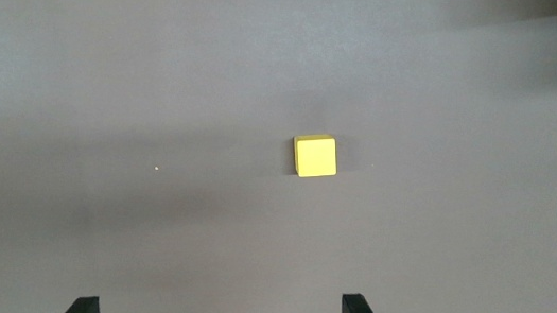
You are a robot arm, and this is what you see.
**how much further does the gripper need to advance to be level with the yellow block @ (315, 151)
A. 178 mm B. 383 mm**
B. 383 mm

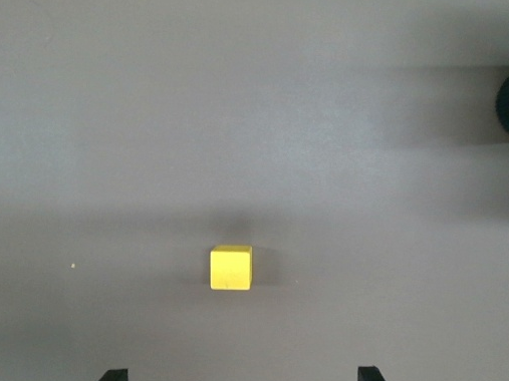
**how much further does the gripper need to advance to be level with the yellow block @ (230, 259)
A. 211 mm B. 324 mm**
B. 324 mm

